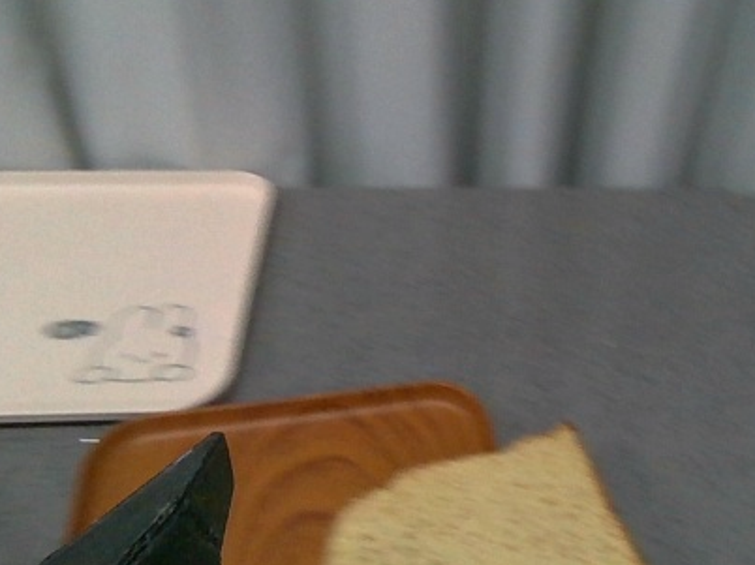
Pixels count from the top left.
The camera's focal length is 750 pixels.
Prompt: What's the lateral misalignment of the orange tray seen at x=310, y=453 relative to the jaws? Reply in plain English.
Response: 97 mm left, more or less.

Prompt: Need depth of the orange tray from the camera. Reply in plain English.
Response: It's 428 mm away.

